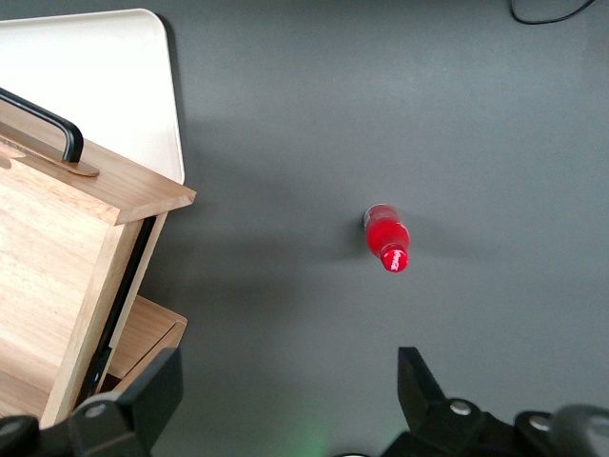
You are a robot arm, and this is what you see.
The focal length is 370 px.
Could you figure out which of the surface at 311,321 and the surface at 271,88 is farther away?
the surface at 311,321
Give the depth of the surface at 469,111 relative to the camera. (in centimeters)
approx. 51.9 cm
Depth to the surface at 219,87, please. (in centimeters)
approx. 54.1 cm
